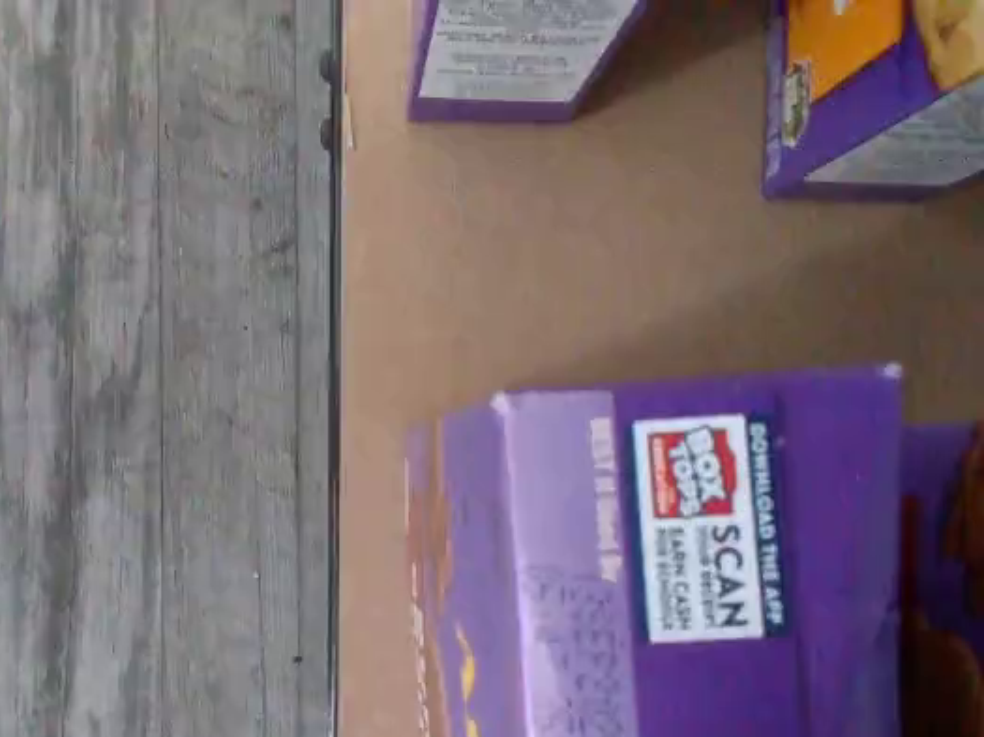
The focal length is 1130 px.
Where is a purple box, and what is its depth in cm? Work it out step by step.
Location: (493, 60)
Endpoints: (415, 60), (606, 60)
Apparent size = 606 - 415 = 191 px
True size: about 4.6 cm
Depth = focal length * true size / apparent size = 1130 * 4.6 / 191 = 27.2 cm
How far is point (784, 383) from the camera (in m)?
0.126
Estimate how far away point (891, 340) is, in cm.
33.3
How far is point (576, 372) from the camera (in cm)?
33.0
